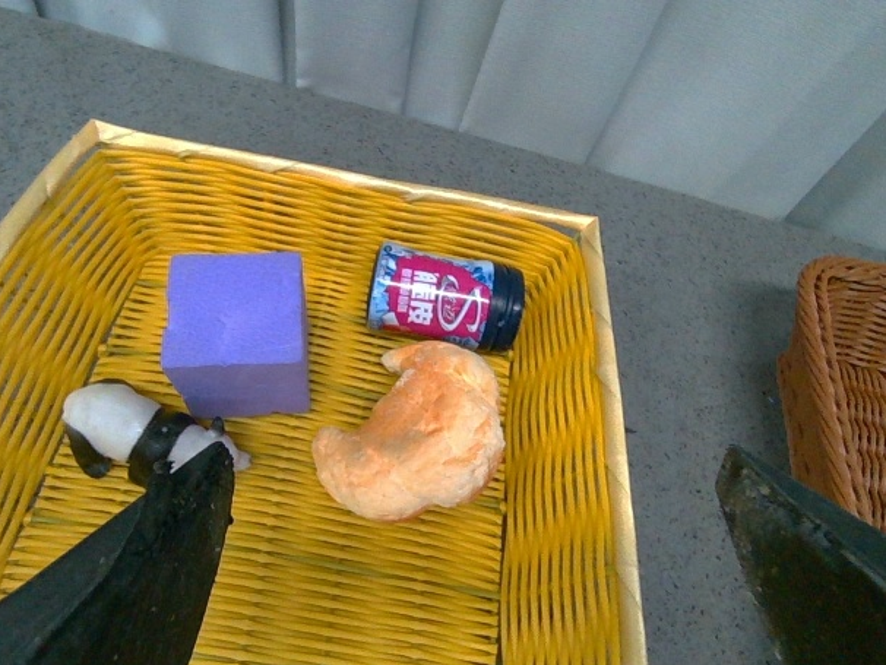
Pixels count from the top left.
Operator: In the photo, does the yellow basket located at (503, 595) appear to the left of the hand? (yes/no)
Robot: No
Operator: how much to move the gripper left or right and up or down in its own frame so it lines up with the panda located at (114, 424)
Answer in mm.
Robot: left: 135 and down: 76
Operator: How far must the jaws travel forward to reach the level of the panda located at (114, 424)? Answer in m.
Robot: 0.115
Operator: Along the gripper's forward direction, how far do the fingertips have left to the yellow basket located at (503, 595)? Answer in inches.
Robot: 3.9
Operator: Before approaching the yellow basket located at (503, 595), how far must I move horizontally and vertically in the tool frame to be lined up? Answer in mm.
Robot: right: 30 and down: 161
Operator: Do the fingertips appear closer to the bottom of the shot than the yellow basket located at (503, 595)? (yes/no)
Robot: No
